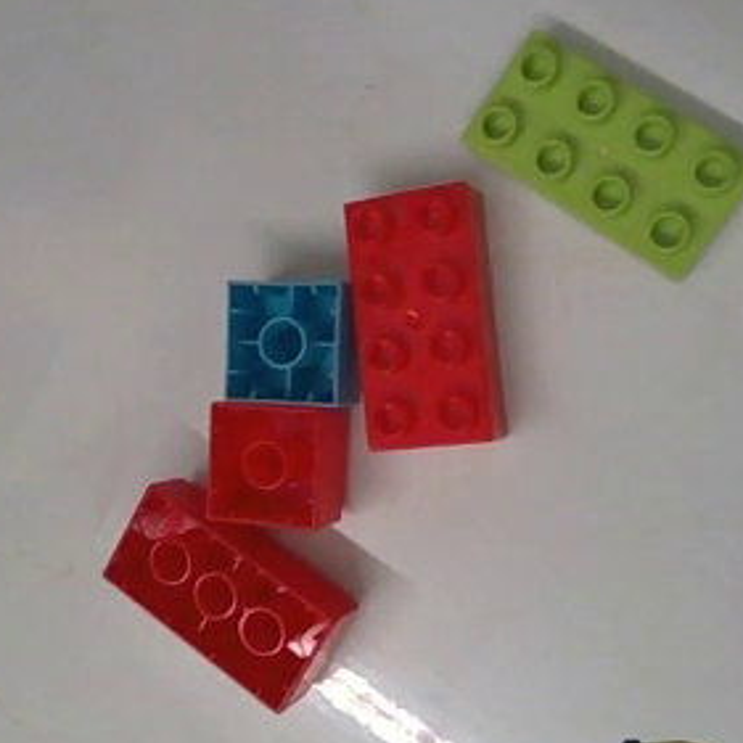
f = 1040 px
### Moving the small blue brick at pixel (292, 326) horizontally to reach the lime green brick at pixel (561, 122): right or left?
right

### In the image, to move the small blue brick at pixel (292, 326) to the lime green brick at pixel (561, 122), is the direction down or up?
up

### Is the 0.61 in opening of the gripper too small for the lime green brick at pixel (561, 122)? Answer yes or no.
Yes

